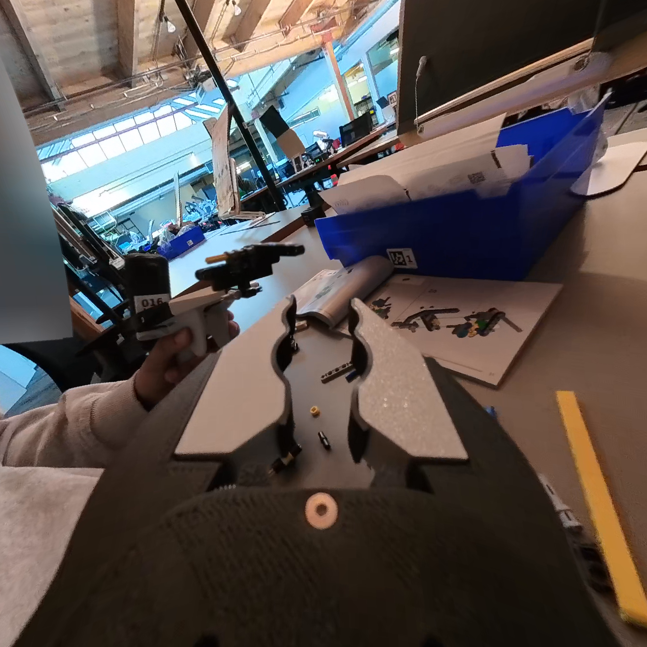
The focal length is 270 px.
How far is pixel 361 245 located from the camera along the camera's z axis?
391mm

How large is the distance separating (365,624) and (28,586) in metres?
0.23

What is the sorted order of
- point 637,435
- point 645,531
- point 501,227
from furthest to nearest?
1. point 501,227
2. point 637,435
3. point 645,531

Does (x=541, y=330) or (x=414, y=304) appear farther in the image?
(x=414, y=304)

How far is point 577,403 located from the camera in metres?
0.16

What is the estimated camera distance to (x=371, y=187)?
299mm

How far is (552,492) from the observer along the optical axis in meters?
0.13

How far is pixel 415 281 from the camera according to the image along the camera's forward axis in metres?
0.34

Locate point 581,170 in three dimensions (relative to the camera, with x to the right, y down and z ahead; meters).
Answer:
(0.276, -0.163, 0.290)

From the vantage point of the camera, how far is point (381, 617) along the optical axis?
3.9 cm

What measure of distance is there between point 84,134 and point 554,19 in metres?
6.64

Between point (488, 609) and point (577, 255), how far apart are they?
1.084 ft

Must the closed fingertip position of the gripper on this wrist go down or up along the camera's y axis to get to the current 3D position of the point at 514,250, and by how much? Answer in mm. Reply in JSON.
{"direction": "up", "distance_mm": 51}

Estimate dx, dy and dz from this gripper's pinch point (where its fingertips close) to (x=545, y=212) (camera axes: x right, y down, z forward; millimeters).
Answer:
(208, -90, 102)

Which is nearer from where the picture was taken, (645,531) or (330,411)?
(645,531)

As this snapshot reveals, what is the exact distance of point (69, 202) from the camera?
473.0cm

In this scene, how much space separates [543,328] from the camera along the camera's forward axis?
215 mm

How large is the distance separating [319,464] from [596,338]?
21.7cm

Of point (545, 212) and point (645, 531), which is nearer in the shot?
point (645, 531)

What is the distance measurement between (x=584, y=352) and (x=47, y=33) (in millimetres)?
5833

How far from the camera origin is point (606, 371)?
170 millimetres

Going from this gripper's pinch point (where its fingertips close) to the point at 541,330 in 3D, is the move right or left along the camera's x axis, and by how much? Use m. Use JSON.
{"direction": "right", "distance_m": 0.171}

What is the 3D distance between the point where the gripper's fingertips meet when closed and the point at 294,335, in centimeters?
23.0

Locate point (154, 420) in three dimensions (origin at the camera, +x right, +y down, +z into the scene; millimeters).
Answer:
(-44, 25, 71)

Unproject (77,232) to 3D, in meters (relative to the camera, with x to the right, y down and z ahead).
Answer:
(-1.330, -0.490, 1.466)

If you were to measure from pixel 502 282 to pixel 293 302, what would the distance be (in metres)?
0.24

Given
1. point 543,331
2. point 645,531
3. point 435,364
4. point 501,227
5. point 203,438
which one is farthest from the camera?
point 501,227
